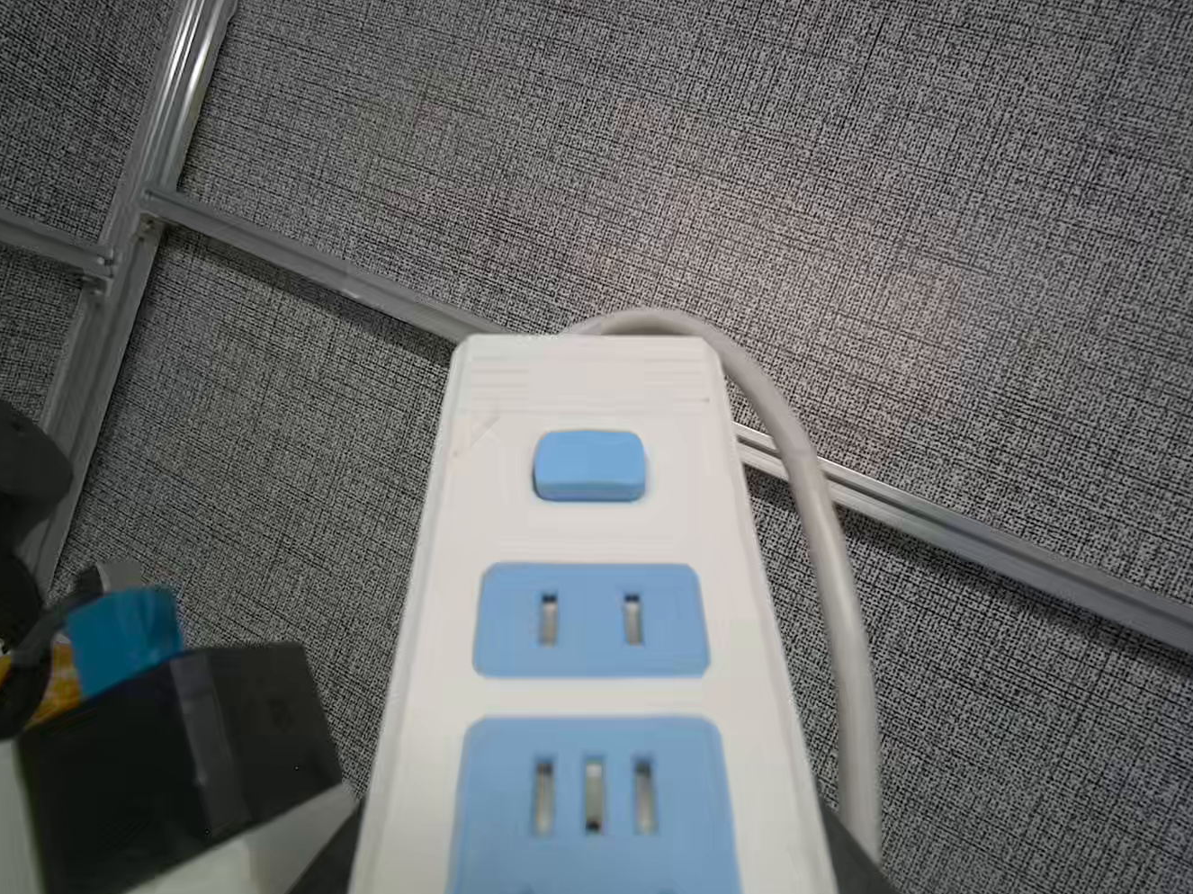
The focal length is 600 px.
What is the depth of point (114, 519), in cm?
73.2
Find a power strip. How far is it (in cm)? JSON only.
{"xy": [594, 873], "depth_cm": 7.1}
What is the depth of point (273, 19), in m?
0.708
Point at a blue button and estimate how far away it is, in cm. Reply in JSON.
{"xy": [588, 465], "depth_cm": 10.1}
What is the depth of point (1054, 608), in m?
0.481
